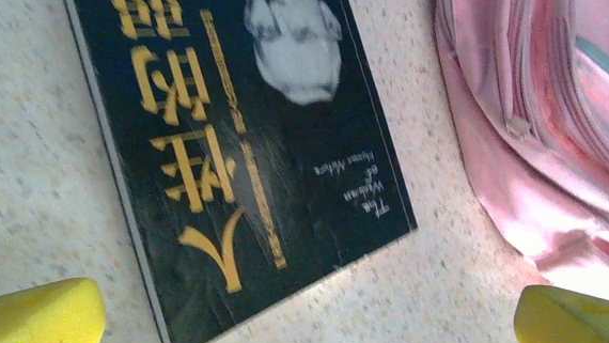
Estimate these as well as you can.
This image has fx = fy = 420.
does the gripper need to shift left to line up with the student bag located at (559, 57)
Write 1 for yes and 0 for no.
0

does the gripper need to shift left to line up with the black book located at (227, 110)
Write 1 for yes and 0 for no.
1

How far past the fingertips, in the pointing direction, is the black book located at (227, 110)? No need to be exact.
About 10 cm.

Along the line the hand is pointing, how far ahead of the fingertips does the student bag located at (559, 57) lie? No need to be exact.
About 19 cm.

